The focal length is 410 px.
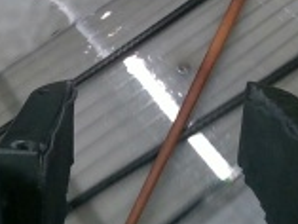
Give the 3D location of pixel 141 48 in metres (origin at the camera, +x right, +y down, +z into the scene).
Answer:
(-0.005, -0.041, 0.265)

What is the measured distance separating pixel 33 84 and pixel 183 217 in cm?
12.2

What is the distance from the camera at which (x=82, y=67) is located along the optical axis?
26.0cm

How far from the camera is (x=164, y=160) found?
0.229 metres

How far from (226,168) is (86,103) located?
0.295 feet

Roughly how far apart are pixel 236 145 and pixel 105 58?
9.7 centimetres

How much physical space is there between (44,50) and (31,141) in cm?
20.6

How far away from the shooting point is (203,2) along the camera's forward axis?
10.96 inches

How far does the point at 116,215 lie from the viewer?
0.731ft

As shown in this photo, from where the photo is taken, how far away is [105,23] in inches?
10.81

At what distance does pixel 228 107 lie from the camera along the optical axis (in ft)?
0.808

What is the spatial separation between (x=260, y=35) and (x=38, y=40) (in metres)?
0.144

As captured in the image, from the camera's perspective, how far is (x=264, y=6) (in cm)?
27.6

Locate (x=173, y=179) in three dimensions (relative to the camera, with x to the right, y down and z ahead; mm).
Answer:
(13, 36, 230)

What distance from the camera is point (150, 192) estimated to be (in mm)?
225

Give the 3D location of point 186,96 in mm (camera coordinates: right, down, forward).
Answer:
(22, -10, 243)

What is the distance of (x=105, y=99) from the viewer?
0.822 feet

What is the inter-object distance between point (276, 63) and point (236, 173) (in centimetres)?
7.5
